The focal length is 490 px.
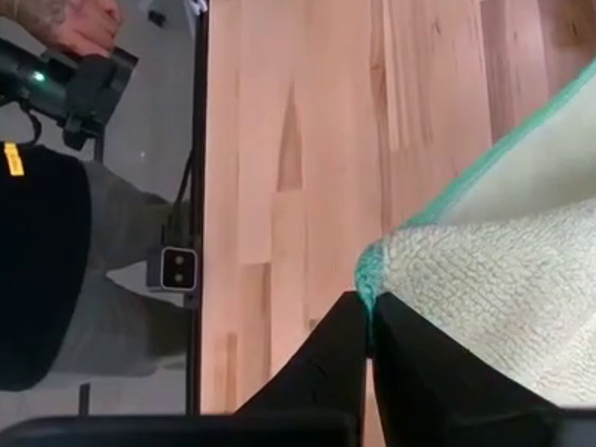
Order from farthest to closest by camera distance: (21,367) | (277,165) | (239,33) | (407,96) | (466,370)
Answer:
(21,367) → (239,33) → (277,165) → (407,96) → (466,370)

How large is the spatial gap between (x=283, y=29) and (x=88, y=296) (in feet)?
1.673

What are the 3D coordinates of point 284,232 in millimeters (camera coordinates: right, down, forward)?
(-12, 9, 482)

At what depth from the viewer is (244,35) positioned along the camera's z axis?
55.9 centimetres

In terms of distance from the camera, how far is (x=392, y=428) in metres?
0.081

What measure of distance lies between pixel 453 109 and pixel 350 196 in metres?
0.117

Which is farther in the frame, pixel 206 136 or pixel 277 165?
pixel 206 136

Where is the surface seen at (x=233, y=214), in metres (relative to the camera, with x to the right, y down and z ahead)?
(-0.068, -0.010, 0.525)

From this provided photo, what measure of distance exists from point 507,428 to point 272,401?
29mm

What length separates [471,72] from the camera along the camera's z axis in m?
0.394

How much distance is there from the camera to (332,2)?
1.611 feet

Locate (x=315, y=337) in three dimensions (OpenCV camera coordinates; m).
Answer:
(0.003, 0.019, 0.080)

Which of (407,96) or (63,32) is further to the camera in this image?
(407,96)

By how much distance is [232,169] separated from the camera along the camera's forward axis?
21.14 inches

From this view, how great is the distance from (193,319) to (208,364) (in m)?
0.053

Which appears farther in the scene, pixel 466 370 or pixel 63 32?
pixel 63 32

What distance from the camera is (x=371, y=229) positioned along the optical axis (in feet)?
1.400

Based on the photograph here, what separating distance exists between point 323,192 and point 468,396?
406mm

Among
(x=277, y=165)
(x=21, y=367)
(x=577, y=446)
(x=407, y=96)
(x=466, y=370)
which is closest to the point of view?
(x=577, y=446)

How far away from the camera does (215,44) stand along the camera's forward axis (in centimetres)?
58.5

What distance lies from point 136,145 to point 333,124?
178.0 centimetres

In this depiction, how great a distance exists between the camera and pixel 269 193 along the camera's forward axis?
500 millimetres

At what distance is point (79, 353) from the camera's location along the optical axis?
2.532 feet
